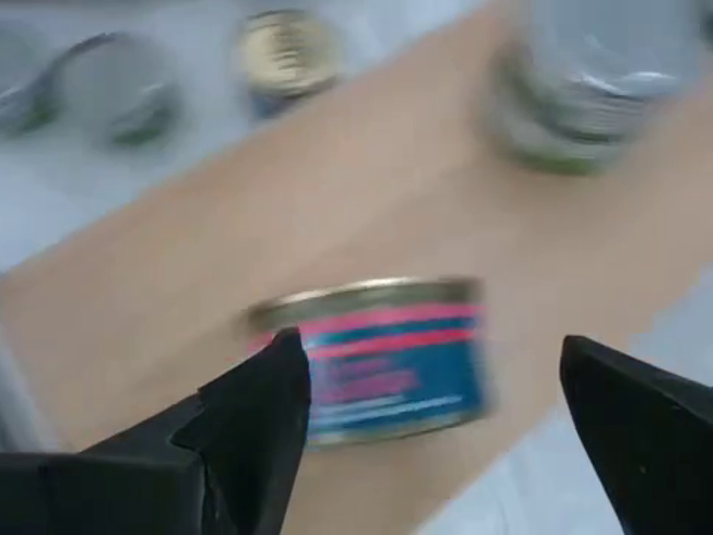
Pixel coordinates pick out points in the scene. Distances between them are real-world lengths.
**How far does the point at (652, 284) sit from the point at (427, 156)?**
~13.0 cm

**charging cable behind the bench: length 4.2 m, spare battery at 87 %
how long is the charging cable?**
The charging cable is 4.2 m long.

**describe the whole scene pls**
Two black gripper fingers reach in from the bottom corners, with a blue tin with pink stripes lying between them on a light brown surface. Several containers with metallic tops sit near the top of the frame, one of them gold-coloured. There are pale areas on either side of the brown surface, and the image is blurred.

**Taking depth into account, what's the distance between the tin at (388, 378) and the point at (482, 110)?**
~16.5 cm

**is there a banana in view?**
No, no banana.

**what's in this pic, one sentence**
A blurry wrist-camera view of a blue and pink tin lying on a light brown surface between two black gripper fingers, with other metal-topped containers around it.

**Need the closer of the tin at (388, 378) and the point at (482, 110) to the camera.**
The tin at (388, 378)

